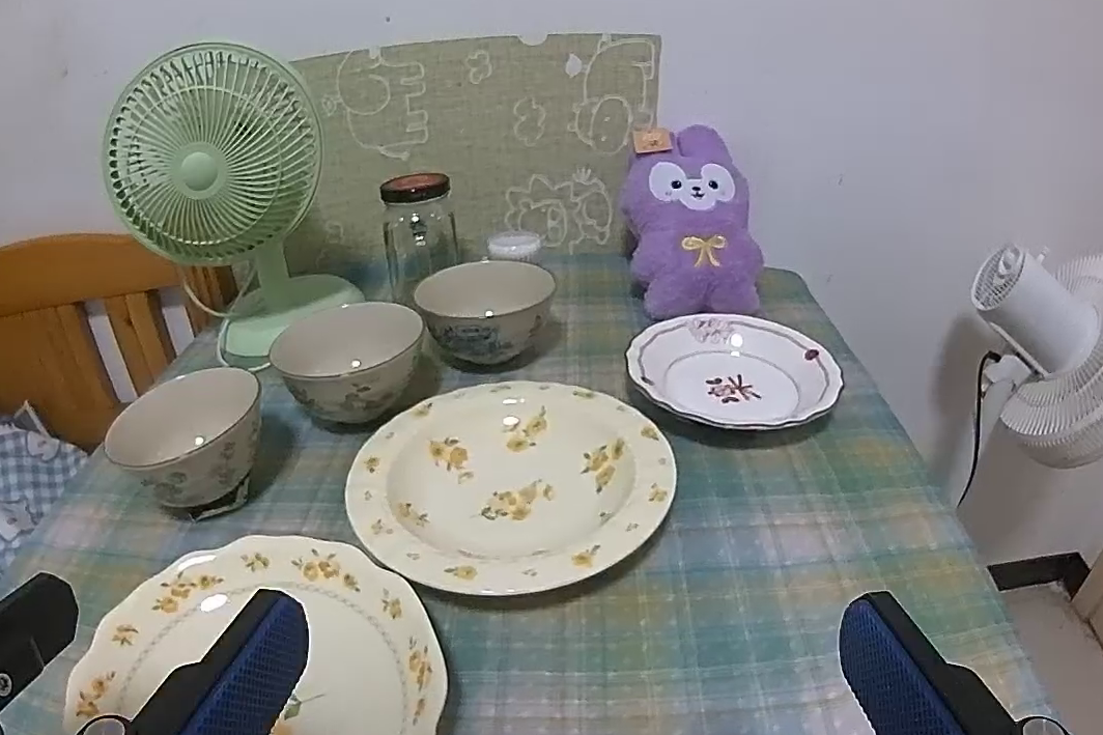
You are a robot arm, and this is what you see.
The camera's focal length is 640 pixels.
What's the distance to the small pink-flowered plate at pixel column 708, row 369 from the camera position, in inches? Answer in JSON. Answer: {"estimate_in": 21.2}
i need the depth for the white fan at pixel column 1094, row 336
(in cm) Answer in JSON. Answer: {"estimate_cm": 56.1}
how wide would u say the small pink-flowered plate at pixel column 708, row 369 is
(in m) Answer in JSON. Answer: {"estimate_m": 0.173}
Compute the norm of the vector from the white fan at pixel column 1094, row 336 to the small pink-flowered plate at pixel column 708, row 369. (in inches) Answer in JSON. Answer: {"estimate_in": 19.6}
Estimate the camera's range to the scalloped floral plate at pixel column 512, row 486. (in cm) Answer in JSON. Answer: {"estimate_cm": 42.0}
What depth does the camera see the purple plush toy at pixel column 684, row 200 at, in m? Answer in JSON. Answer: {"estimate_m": 0.607}
